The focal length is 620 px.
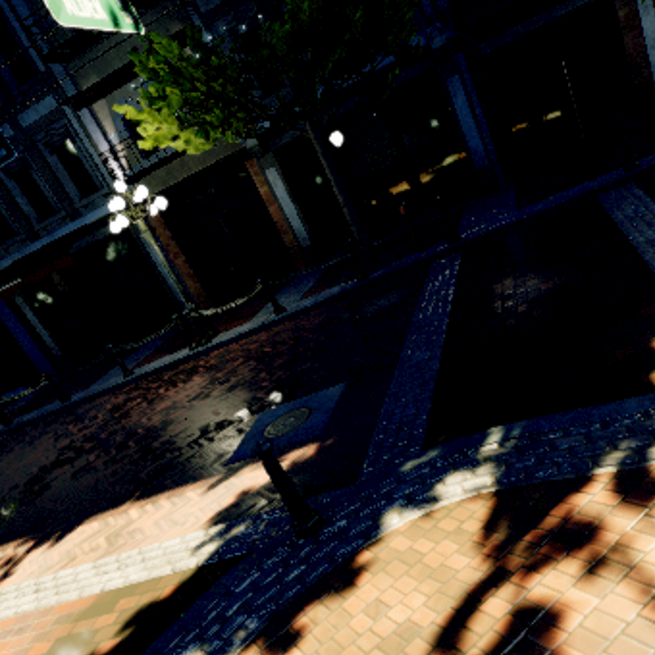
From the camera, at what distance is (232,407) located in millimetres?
9453

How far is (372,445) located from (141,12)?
14.4m

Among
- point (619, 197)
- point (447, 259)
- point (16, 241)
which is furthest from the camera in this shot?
point (16, 241)

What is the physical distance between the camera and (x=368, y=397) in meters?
7.21

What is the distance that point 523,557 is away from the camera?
341 centimetres

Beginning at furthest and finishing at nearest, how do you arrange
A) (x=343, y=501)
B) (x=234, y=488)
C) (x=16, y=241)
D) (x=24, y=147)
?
(x=16, y=241), (x=24, y=147), (x=234, y=488), (x=343, y=501)

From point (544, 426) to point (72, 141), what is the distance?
17.1m

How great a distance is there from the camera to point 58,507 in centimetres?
885

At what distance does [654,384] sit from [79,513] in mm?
7134

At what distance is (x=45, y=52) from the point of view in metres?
17.7

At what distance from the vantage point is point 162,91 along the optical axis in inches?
448

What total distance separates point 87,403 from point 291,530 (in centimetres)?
1156

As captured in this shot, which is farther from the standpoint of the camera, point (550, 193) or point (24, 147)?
point (24, 147)

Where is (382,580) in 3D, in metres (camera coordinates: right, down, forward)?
(0.37, 1.72, 3.93)

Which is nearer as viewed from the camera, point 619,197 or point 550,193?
point 619,197

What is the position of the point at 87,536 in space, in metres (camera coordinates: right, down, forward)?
(-2.82, 2.52, 7.30)

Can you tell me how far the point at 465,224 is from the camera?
13.4 meters

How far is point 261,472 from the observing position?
665cm

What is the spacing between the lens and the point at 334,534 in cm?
472

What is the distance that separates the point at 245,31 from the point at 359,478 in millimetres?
13698

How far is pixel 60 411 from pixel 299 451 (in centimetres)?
1090

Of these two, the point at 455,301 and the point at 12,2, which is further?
the point at 12,2

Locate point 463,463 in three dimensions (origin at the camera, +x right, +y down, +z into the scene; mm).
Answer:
(1105, 1116, 4806)
